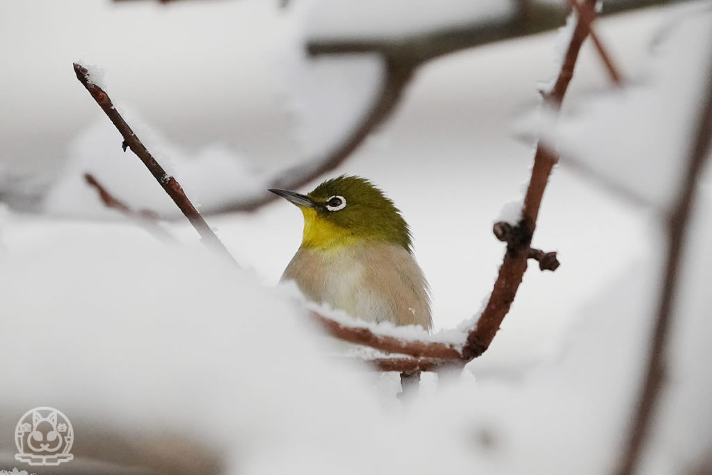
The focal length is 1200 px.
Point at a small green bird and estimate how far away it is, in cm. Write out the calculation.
Position in the image: (357, 254)
Edges: (285, 189), (427, 329)
Size in the image = √((427 - 285)² + (329 - 189)²) = 199 px
Physical size ≈ 5.8 cm
Distance from the camera = focal length · physical size / size in the image = 1200 · 5.8 / 199 = 35.0 cm
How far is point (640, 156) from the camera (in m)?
0.143
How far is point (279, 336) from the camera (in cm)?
16.2
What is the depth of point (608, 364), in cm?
15.2
